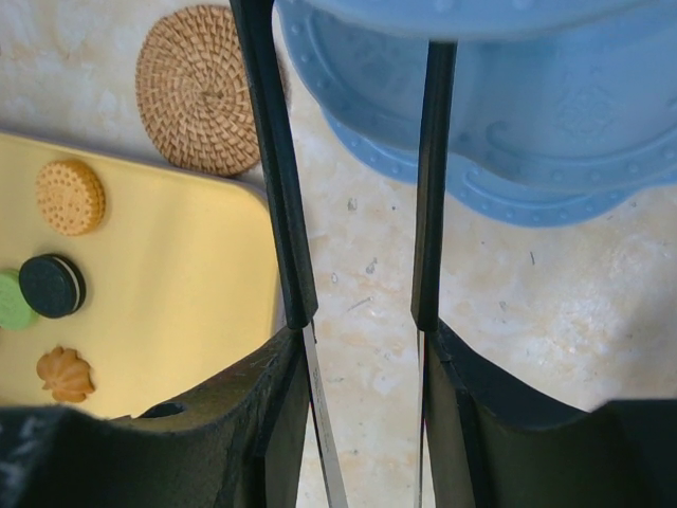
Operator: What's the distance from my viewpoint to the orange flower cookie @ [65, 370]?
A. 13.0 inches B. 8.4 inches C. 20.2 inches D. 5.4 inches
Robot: A
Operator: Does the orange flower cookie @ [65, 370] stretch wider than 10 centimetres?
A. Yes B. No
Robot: B
